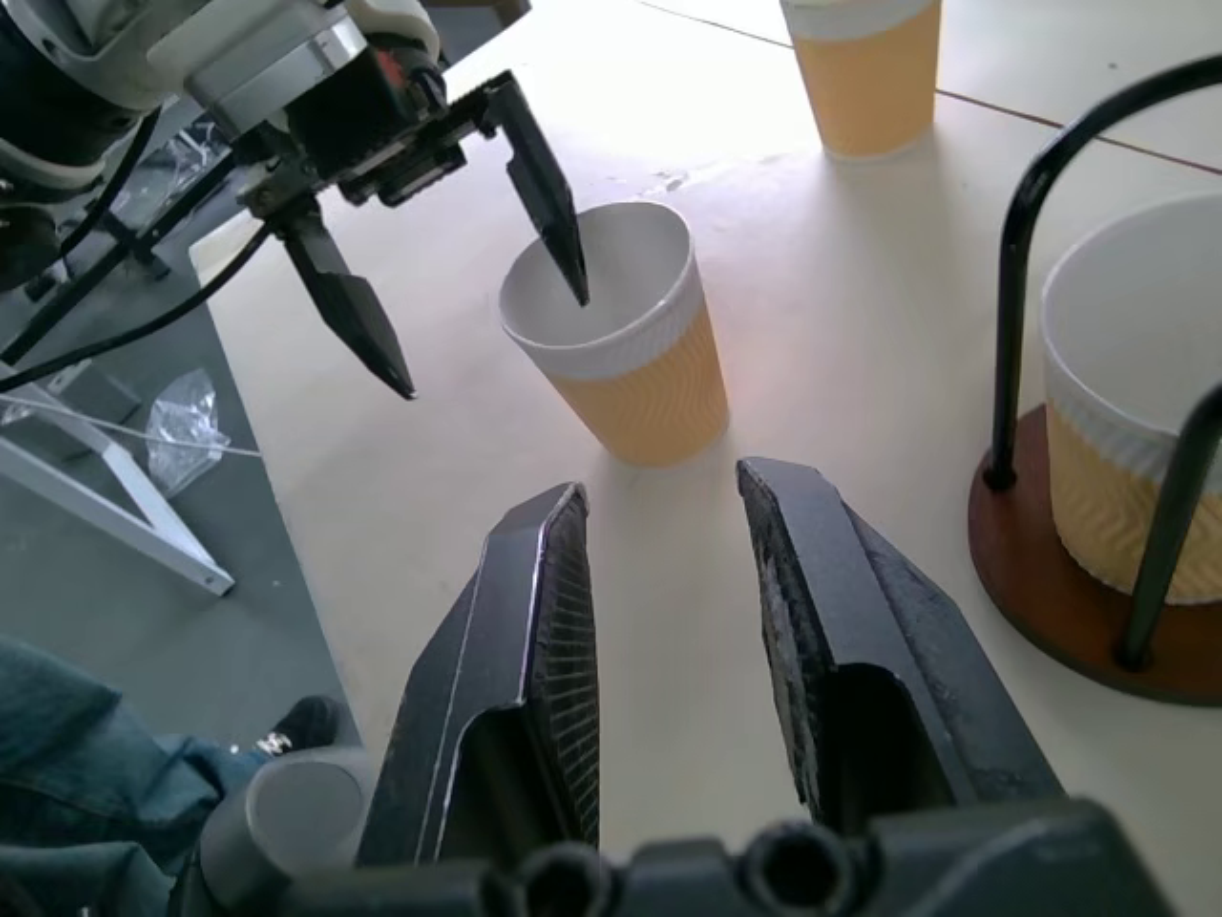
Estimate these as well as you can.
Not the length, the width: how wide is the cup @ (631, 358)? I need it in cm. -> Around 6.6 cm.
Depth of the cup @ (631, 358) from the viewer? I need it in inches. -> Around 10.0 in.
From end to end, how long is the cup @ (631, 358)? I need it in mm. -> Around 98 mm.
